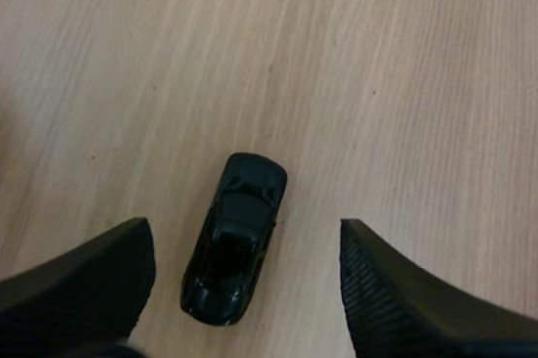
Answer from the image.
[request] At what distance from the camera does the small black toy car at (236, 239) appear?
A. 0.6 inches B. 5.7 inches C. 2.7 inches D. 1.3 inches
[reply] B
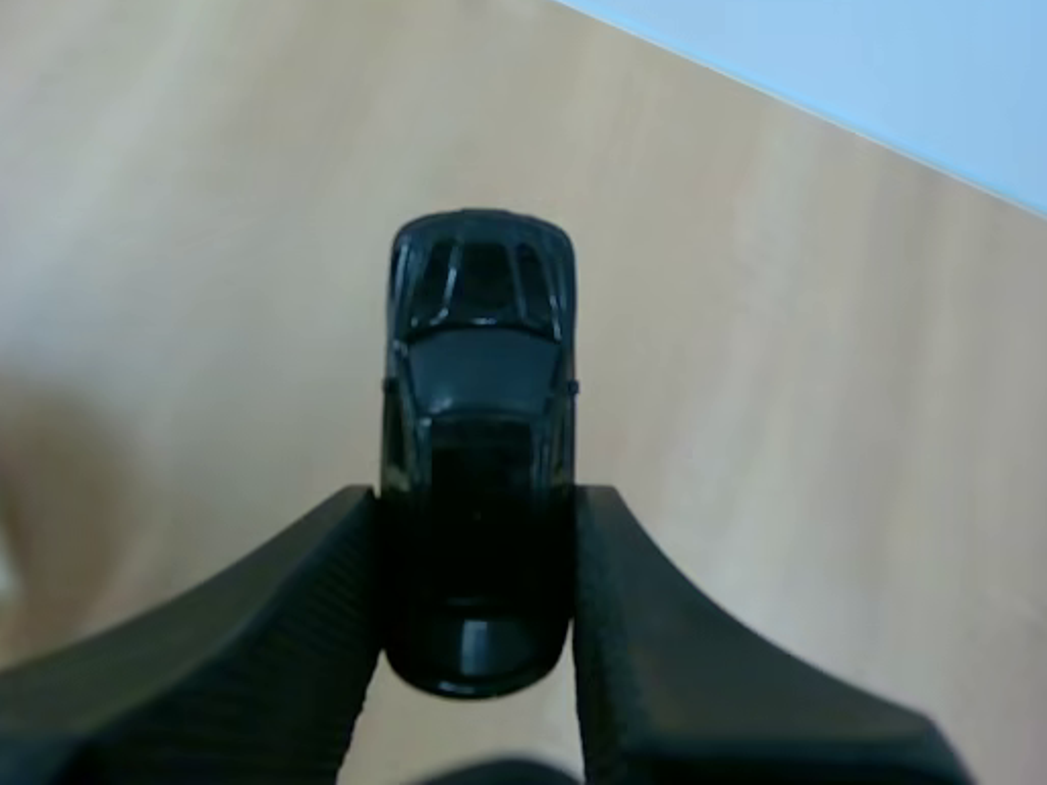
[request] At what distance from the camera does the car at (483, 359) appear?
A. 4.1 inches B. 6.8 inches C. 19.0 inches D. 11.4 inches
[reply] A
